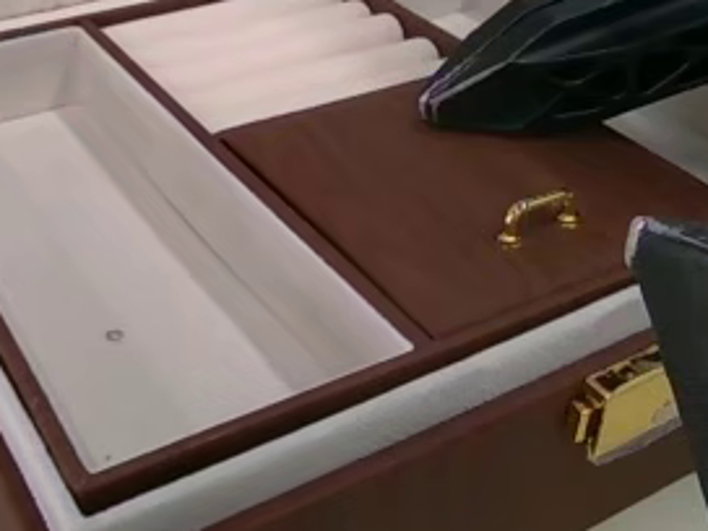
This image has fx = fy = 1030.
I'd like the distance from the camera to point 402,58. [cm] Leave out the unit.
27.5
From the camera, how far is point 378,118 in cm? Leave out the unit.
24.1
What's nearer the camera in this picture, point 456,449 or point 339,66?
point 456,449
Compared to point 545,344, how much farther from the lens is point 9,206 in cm? Leave out the unit.
5.0
Camera-to-point 386,261 range in cm? Leave out the unit.
19.6
Work out how far point 545,344 is from point 9,206. [cm] Leave out the unit.
12.7
Compute the norm of the vector from point 402,58 to point 456,449. [cm] Leave out the unit.
12.9
